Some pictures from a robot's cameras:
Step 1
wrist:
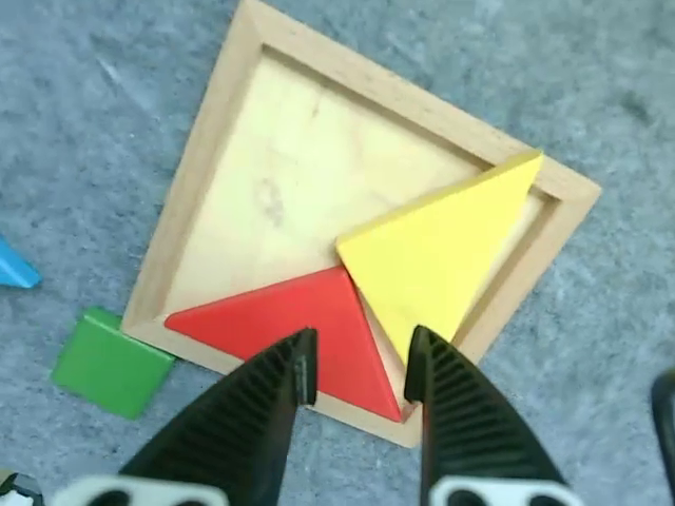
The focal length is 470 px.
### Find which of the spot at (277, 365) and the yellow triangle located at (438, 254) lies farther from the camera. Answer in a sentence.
Between the spot at (277, 365) and the yellow triangle located at (438, 254), the object deeper in the scene is the yellow triangle located at (438, 254).

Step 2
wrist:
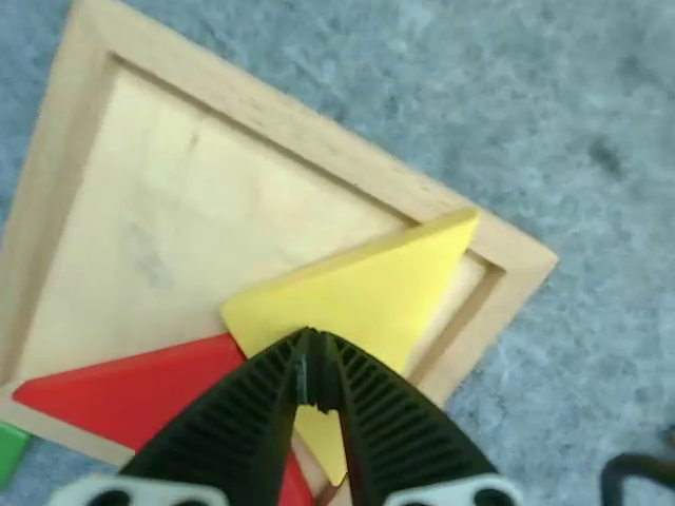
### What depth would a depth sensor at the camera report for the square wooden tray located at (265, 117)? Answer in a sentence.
The square wooden tray located at (265, 117) is at a depth of 10.8 cm.

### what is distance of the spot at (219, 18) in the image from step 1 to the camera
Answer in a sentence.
The distance between the lens and the spot at (219, 18) in the image from step 1 is 14.0 cm.

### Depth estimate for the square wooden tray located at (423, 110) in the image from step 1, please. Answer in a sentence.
The camera sees the square wooden tray located at (423, 110) in the image from step 1 at a depth of 14.1 cm.

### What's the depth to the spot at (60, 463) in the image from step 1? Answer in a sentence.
In camera coordinates, the spot at (60, 463) in the image from step 1 has a depth of 20.4 cm.

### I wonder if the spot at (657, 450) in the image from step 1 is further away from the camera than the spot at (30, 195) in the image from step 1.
Yes.

